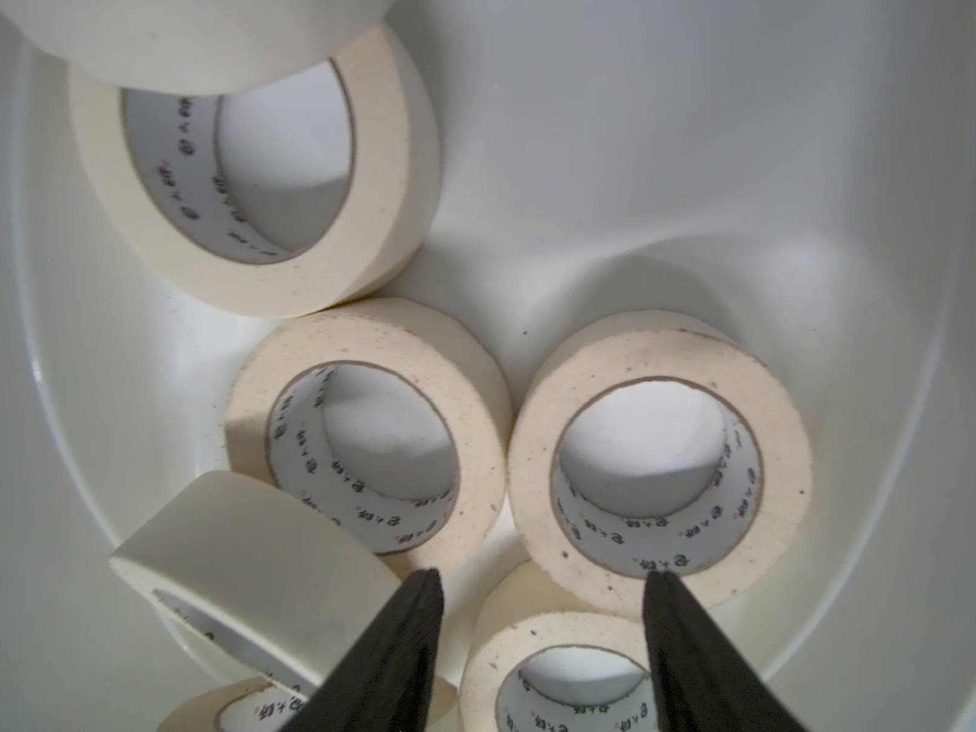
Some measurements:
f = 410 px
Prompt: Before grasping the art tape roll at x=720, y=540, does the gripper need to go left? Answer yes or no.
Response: no

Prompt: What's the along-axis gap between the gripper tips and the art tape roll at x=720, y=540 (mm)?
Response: roughly 62 millimeters

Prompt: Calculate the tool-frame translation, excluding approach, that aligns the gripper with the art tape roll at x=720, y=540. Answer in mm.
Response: right by 72 millimeters, down by 54 millimeters

